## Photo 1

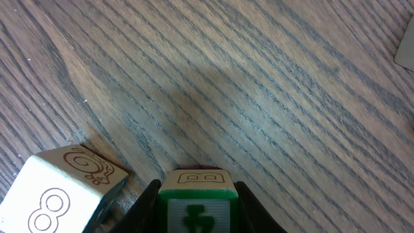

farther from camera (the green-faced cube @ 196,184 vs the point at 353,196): The point at 353,196
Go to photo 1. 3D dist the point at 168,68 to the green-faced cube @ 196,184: 6.0 centimetres
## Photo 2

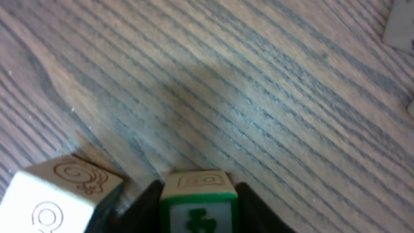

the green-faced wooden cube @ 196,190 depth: 7.9 centimetres
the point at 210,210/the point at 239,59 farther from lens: The point at 239,59
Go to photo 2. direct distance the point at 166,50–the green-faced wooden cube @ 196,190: 7.0 centimetres
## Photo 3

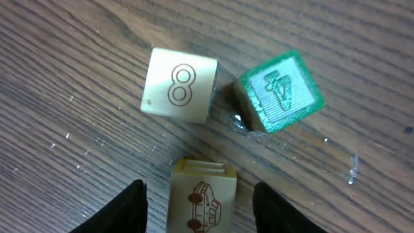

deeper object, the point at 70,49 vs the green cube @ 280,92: The point at 70,49
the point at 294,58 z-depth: 9.3 centimetres
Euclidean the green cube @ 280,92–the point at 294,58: 1.6 centimetres
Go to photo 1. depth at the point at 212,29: 11.0 centimetres
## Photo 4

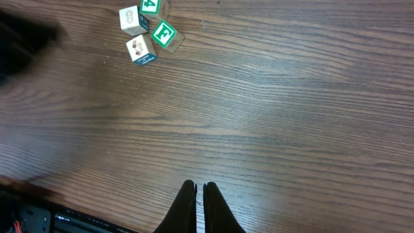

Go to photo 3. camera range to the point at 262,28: 12.4 centimetres
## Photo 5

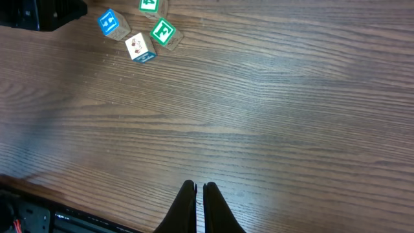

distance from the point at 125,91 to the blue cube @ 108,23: 10.5 centimetres
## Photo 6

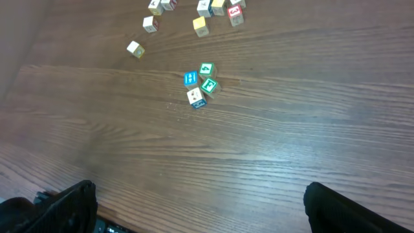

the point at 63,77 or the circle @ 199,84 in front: The circle @ 199,84
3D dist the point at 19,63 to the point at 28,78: 13.4 centimetres
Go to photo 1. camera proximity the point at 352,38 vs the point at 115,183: The point at 115,183
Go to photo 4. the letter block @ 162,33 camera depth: 29.5 centimetres
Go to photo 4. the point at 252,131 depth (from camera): 30.1 centimetres
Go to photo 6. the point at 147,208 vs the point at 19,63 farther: The point at 19,63
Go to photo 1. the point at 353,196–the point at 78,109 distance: 15.2 centimetres
